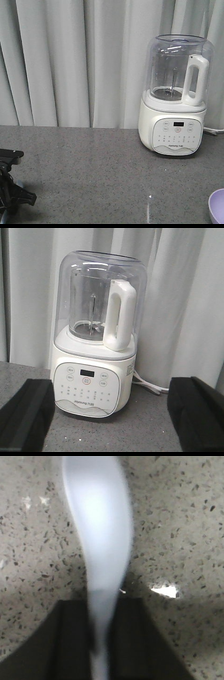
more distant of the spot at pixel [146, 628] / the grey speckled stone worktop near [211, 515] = the grey speckled stone worktop near [211, 515]
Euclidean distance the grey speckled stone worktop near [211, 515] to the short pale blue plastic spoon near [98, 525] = 6 centimetres
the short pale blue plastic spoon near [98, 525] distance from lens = 11 centimetres
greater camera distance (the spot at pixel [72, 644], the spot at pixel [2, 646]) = the spot at pixel [2, 646]
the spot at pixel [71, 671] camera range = 7 centimetres
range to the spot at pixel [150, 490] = 13 centimetres
